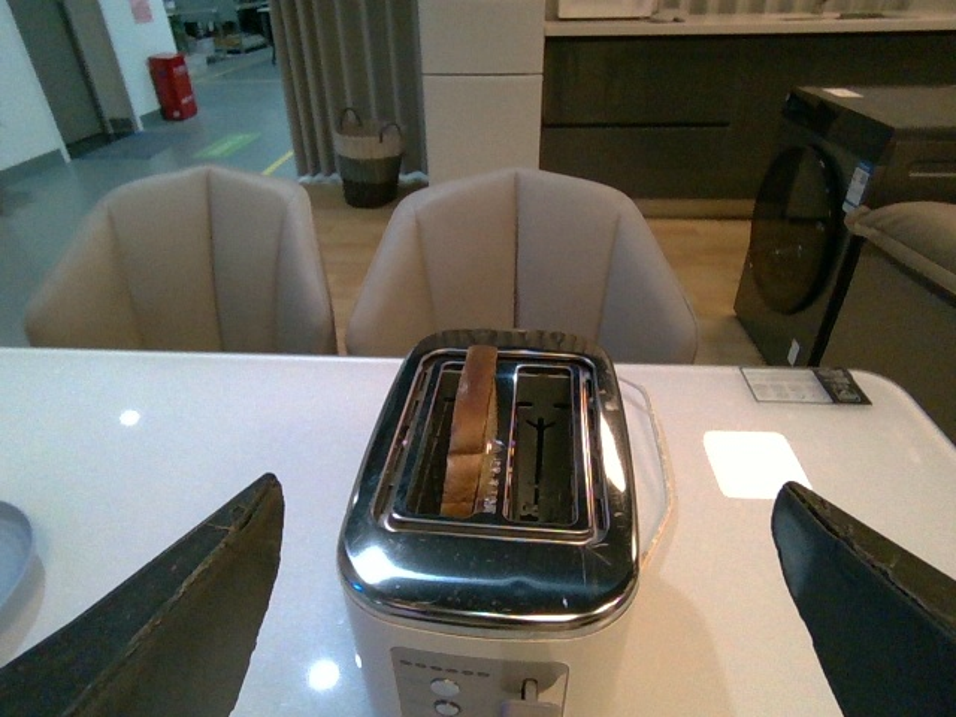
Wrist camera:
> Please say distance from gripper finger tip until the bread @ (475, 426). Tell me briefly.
Straight-line range from the fingertips to the bread @ (475, 426): 22.6 centimeters.
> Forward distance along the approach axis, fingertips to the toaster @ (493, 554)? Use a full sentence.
The forward offset of the toaster @ (493, 554) from the gripper's fingertips along the tool axis is 12.8 centimeters.
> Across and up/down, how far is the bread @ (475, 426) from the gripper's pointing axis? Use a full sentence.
To line the gripper up with the bread @ (475, 426) in its own frame, it should move 1.0 centimeters left and 12.3 centimeters down.
